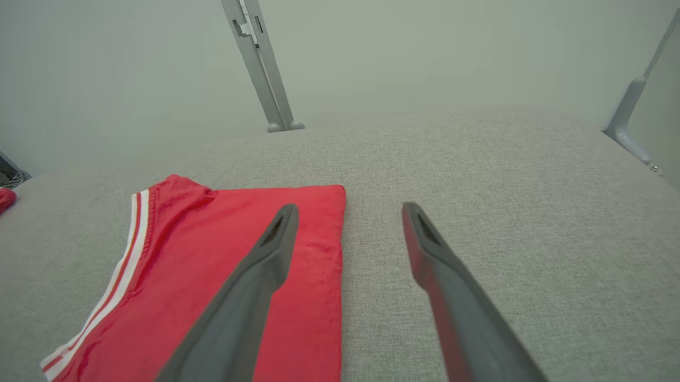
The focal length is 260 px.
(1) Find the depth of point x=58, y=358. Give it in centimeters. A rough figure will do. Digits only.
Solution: 19
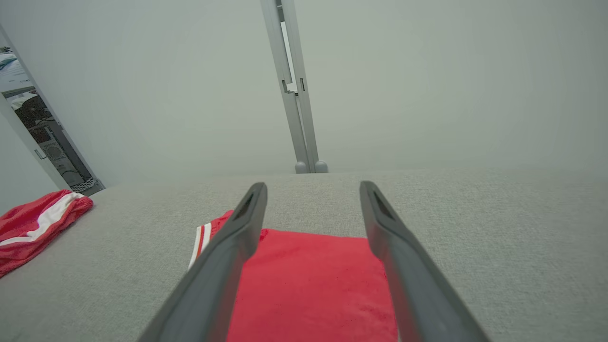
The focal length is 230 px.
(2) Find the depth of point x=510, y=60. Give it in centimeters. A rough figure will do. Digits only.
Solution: 53
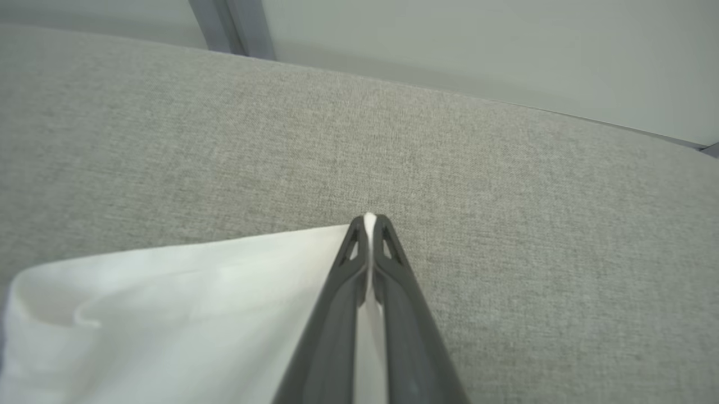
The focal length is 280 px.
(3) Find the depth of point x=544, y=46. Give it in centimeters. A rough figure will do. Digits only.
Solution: 39
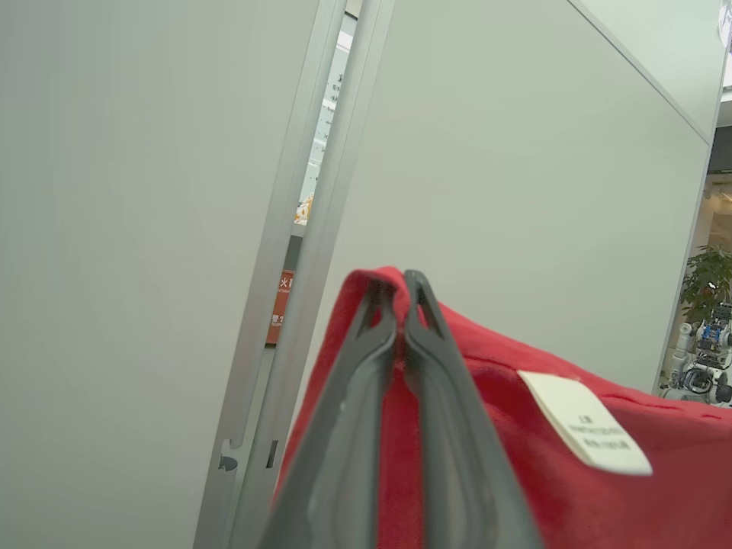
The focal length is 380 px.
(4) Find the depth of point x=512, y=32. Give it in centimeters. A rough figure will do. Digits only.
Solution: 53
